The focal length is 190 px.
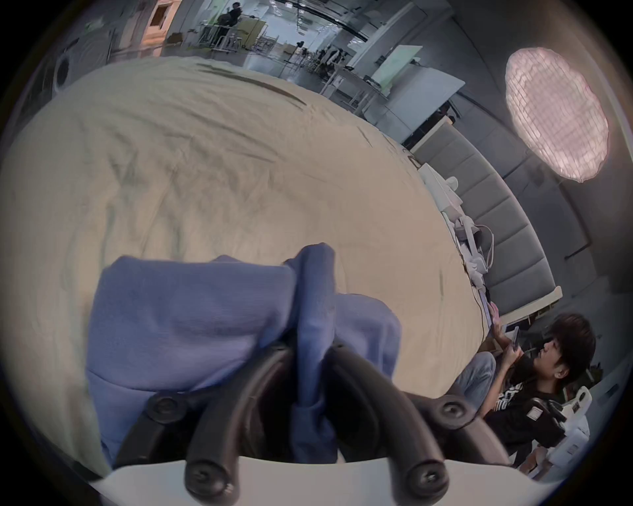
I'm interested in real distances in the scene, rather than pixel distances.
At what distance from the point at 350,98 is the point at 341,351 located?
580.5cm

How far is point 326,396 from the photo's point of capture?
7.6cm

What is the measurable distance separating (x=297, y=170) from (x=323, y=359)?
0.872 feet

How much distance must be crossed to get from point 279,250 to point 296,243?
0.94 inches

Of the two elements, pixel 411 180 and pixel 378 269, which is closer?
pixel 378 269

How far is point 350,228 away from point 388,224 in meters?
0.113

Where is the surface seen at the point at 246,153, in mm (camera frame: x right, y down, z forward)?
(-102, -146, 236)

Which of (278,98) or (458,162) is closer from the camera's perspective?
(278,98)

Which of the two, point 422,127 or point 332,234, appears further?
point 422,127

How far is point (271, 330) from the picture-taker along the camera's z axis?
0.094m

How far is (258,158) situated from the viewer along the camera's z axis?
244 mm

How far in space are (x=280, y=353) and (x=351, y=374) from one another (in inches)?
1.32

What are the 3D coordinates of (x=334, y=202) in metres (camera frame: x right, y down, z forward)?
(0.027, -0.079, 0.280)

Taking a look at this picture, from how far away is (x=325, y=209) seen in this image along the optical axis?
26.1cm

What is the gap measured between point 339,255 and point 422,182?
733 mm

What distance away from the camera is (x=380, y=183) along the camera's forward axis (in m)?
0.421

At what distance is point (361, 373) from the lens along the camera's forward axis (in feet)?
0.211

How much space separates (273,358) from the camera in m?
0.074

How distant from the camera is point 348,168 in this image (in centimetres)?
37.2

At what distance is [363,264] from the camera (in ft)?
0.805

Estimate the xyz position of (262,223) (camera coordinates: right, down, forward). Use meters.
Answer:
(-0.059, -0.032, 0.195)

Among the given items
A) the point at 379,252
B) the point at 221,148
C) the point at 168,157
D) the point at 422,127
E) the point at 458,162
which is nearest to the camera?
the point at 168,157

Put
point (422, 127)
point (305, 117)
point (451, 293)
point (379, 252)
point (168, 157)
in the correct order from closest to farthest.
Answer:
1. point (168, 157)
2. point (379, 252)
3. point (451, 293)
4. point (305, 117)
5. point (422, 127)
